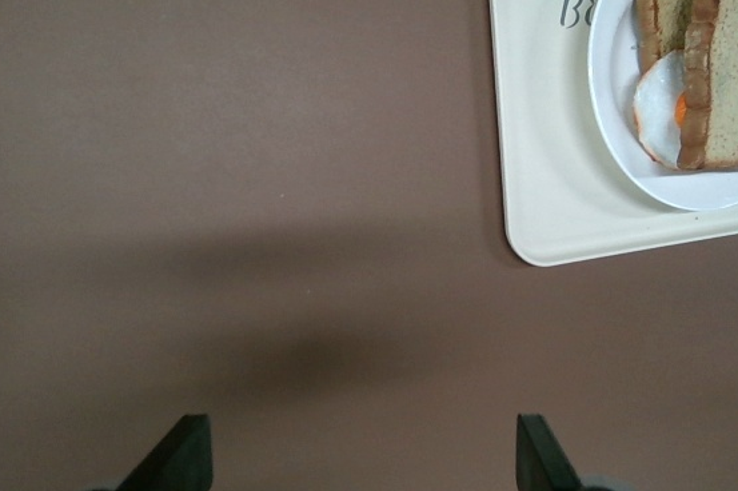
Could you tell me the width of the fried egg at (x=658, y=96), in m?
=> 0.036
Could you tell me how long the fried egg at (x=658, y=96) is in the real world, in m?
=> 0.076
